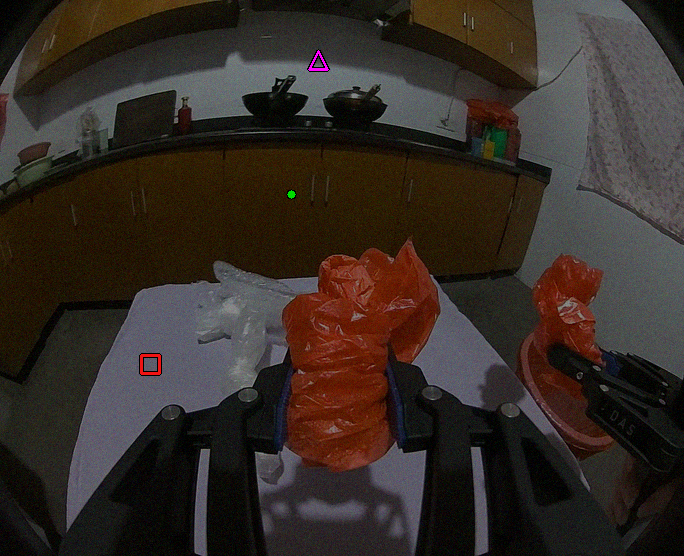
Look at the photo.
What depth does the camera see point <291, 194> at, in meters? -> 1.002
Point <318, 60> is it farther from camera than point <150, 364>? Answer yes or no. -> Yes
